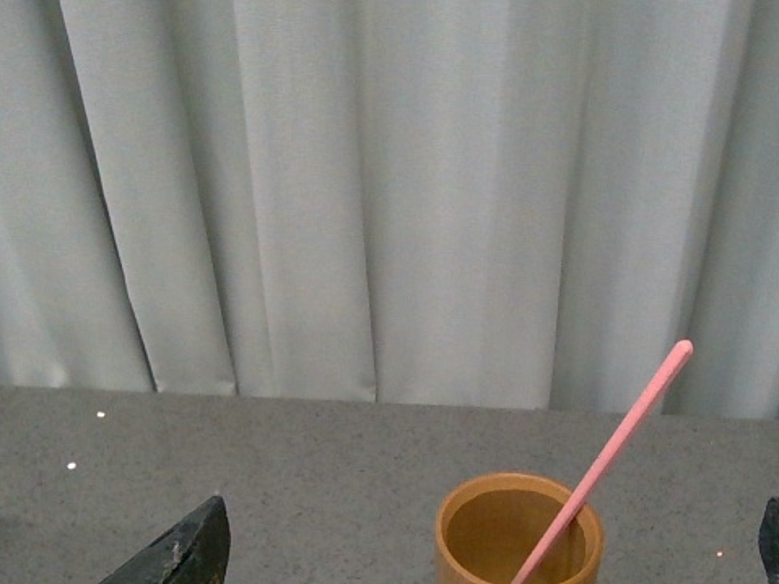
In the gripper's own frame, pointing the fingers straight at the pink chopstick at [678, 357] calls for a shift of 107 mm to the right and 75 mm down.
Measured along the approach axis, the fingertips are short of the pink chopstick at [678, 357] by 185 mm.
